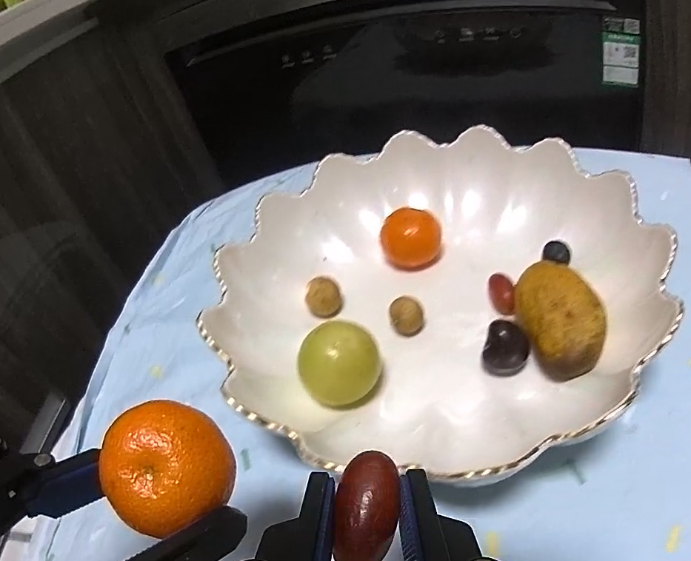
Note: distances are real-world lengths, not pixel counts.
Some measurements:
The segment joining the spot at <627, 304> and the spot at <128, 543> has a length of 33.8 cm.
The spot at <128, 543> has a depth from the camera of 22.8 cm.
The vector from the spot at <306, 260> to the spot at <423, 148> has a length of 13.0 cm.
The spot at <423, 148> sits 35.5 cm from the camera.
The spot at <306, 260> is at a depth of 34.5 cm.
